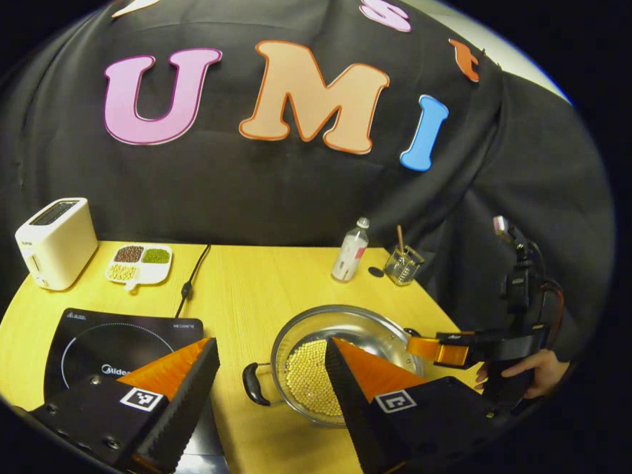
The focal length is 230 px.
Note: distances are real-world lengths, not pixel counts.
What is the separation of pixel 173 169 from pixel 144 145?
10.2 centimetres

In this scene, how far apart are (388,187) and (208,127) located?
0.527 m

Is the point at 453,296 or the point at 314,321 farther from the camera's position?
the point at 453,296

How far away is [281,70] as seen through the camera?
36.0 cm

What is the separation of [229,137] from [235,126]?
31 mm

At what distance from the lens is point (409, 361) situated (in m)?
0.331

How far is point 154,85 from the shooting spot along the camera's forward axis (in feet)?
0.972

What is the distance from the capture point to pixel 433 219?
0.813 meters

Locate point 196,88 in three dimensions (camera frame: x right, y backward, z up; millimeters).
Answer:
(-229, -339, 362)

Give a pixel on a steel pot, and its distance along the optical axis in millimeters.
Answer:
(317, 341), 363 millimeters

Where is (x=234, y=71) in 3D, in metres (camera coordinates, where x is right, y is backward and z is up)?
(-0.147, -0.342, 0.402)

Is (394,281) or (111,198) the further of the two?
(394,281)

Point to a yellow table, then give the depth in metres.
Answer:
[252, 283], 0.487 metres

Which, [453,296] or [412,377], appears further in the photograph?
[453,296]

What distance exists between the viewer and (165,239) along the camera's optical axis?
1.732 feet

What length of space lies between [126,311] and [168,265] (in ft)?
0.530

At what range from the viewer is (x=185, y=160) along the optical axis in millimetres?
429

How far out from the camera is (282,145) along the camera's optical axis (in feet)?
1.588

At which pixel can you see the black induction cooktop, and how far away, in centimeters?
(109,341), 19.6 centimeters

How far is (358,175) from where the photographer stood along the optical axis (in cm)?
60.3
